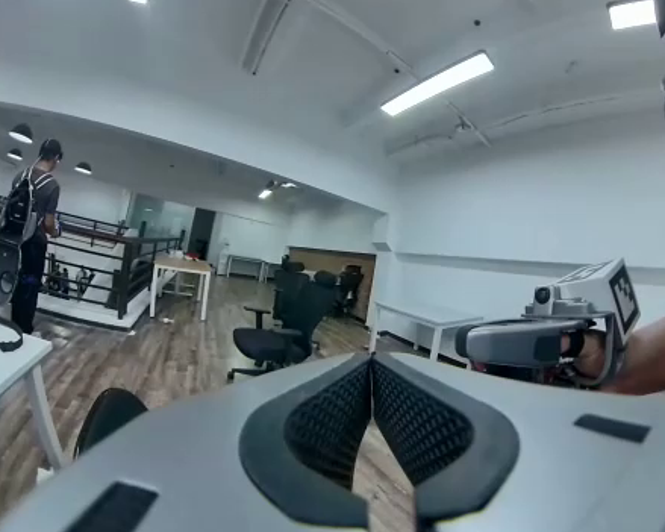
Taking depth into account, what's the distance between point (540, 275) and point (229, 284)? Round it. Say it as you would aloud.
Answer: six hundred forty-seven centimetres
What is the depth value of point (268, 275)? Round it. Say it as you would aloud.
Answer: six hundred nineteen centimetres
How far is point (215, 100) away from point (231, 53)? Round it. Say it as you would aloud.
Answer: sixty-seven centimetres
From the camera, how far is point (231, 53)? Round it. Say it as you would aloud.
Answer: two hundred eight centimetres
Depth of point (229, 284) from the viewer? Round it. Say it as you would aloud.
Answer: six hundred one centimetres
